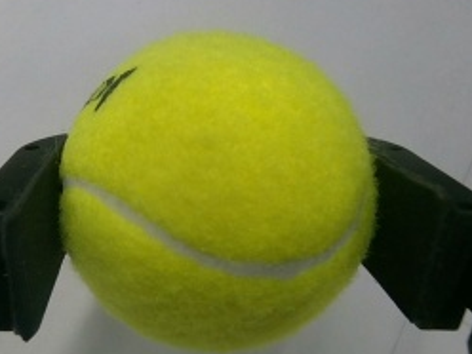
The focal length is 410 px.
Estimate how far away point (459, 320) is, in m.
0.084
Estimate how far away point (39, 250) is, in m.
0.086
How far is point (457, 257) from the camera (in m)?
0.079
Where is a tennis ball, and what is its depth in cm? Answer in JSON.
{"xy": [217, 198], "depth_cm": 7.4}
